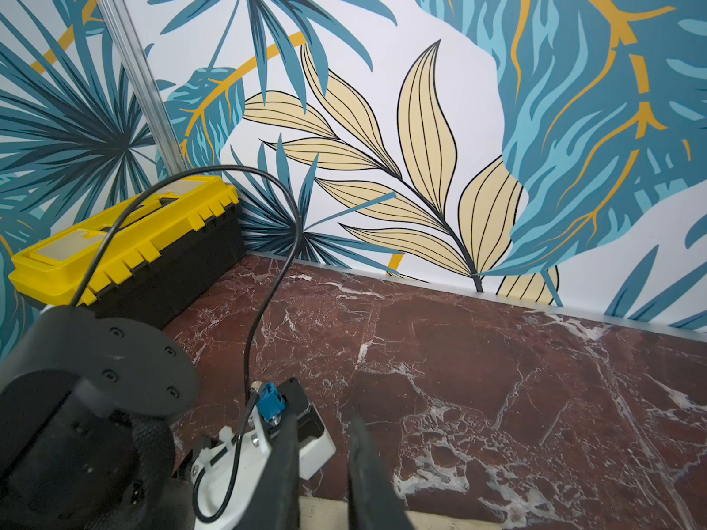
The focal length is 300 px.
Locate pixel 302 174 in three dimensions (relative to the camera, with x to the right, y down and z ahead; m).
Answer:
(-0.102, -0.163, 0.565)

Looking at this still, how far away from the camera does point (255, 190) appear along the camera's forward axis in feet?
2.058

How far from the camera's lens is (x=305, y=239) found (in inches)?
25.32

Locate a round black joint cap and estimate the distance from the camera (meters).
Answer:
[125, 353], 0.125 meters

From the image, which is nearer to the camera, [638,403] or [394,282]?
[638,403]

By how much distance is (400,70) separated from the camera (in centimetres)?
42.2

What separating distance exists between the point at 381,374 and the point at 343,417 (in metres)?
0.075

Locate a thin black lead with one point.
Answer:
(247, 362)

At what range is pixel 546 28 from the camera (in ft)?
1.159

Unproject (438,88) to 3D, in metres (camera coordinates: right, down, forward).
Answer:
(0.113, -0.224, 0.417)

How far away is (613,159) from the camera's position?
0.393 metres

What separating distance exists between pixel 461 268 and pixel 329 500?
51.2 cm

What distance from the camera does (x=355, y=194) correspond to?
54.4 cm

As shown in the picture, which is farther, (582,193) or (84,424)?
(582,193)

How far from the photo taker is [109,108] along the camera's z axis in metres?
0.537

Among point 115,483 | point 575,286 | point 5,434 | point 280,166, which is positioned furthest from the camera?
point 280,166

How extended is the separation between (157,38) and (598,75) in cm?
70.3

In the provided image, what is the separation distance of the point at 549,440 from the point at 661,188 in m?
0.305

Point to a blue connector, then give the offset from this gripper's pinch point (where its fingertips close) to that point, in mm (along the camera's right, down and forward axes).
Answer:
(271, 405), offset (-45, 36, 96)

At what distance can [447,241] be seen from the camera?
52.5 cm
